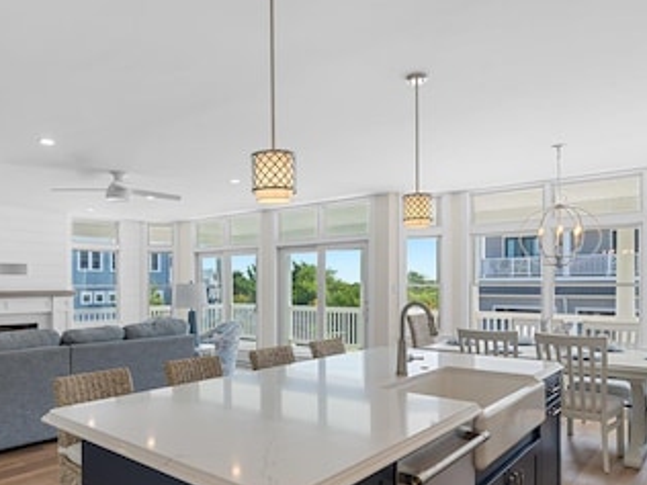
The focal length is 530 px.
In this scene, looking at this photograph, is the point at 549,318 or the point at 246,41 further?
the point at 549,318

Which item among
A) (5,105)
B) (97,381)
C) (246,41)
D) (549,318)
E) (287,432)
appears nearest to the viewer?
(287,432)

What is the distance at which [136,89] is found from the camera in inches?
130

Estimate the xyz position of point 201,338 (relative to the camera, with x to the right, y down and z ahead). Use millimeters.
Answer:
(-1741, 1367, 7304)

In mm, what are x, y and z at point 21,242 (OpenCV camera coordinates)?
(-4548, 12, 7675)

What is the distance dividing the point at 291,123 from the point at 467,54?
1488 mm

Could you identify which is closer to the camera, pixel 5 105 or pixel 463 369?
pixel 463 369

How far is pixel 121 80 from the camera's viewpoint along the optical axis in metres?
3.15

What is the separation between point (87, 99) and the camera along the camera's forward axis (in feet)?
11.3

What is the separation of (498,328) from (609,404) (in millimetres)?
2734

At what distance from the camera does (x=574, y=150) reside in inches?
197

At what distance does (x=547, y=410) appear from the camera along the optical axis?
2.72m

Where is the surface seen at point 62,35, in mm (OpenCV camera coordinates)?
(-1285, -1003, 2575)

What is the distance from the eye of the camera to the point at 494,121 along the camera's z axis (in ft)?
13.5

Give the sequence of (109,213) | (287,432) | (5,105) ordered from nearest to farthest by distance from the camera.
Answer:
(287,432), (5,105), (109,213)

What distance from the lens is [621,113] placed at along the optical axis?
3.98 meters

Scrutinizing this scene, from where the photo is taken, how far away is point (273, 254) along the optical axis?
840 centimetres

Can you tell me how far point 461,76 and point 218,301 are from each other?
7.05 metres

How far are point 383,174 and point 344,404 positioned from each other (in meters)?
4.32

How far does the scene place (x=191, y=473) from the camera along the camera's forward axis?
1.21 m

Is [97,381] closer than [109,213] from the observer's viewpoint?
Yes

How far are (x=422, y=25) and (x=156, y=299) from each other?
8.29 meters

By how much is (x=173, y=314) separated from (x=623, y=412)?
735 cm
